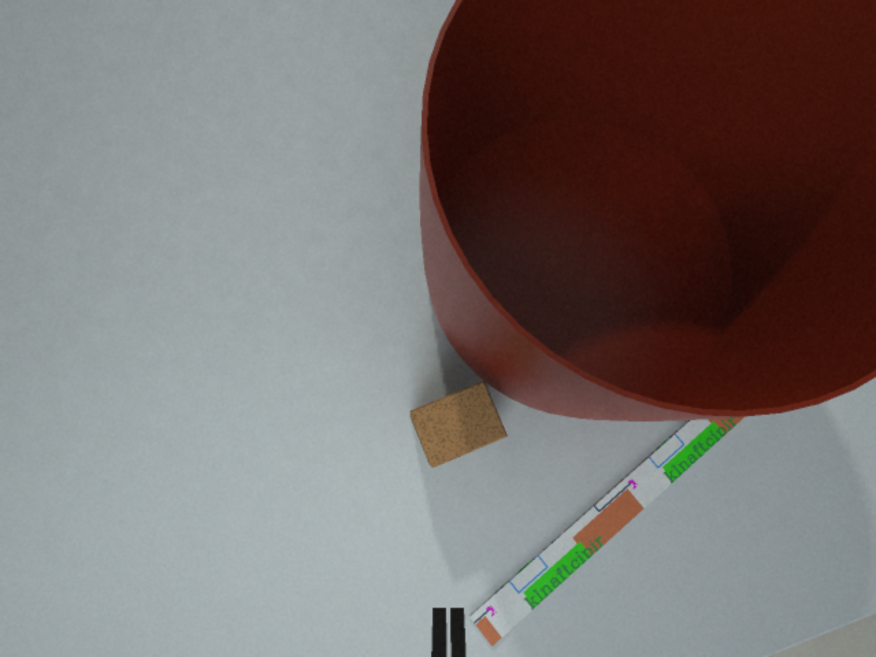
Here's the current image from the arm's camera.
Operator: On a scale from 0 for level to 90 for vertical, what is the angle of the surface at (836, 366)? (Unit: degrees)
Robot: approximately 90 deg
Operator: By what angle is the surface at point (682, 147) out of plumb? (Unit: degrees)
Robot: approximately 4 deg
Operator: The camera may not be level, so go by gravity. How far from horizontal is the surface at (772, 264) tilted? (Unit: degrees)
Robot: approximately 87 deg
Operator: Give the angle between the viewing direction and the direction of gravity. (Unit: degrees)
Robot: approximately 11 deg
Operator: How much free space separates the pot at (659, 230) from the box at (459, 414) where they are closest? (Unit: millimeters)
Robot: approximately 6 millimetres
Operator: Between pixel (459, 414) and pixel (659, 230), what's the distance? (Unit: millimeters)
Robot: approximately 171 millimetres
